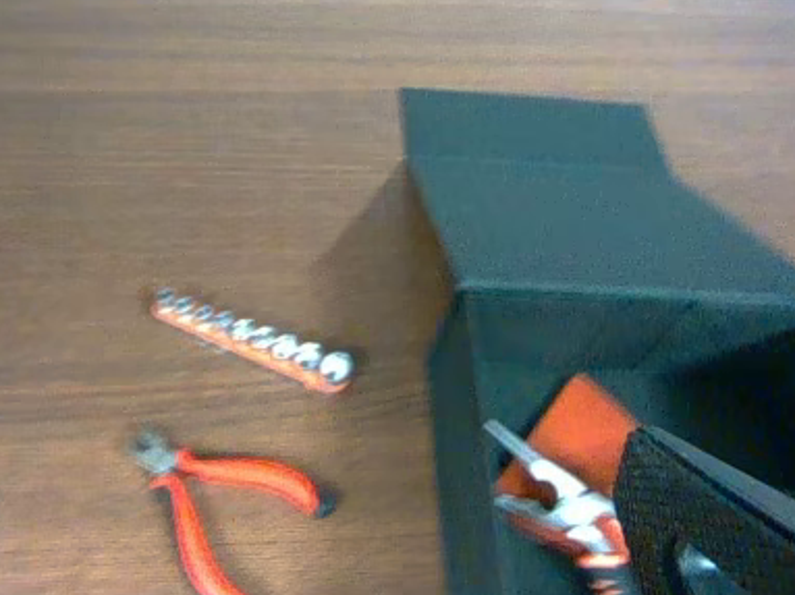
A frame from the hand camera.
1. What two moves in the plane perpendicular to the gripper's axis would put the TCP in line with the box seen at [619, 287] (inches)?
Right: 6.2 inches / down: 4.0 inches.
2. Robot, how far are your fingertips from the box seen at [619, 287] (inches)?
11.3 inches.
